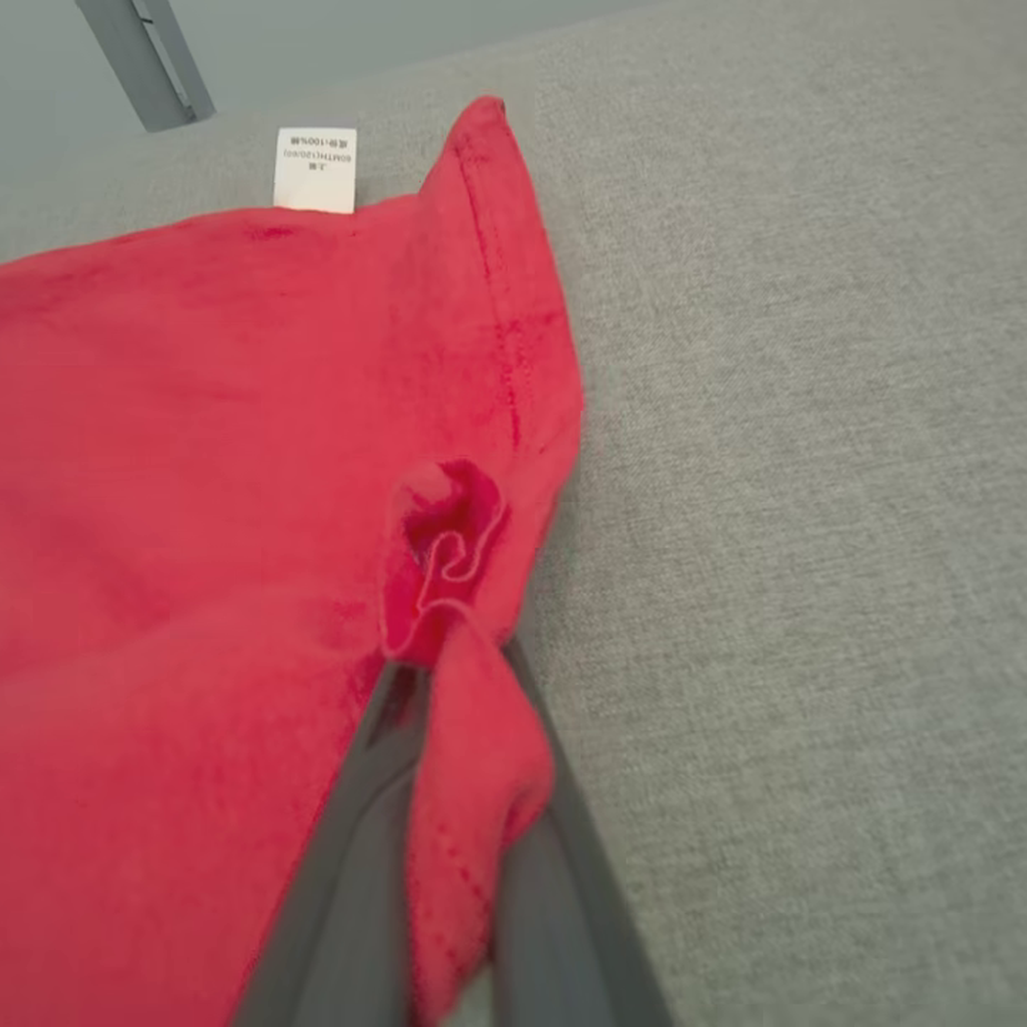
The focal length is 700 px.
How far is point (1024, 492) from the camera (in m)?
0.14
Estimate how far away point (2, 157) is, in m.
0.59
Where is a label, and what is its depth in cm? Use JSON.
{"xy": [313, 173], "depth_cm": 21.7}
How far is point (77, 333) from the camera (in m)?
0.20
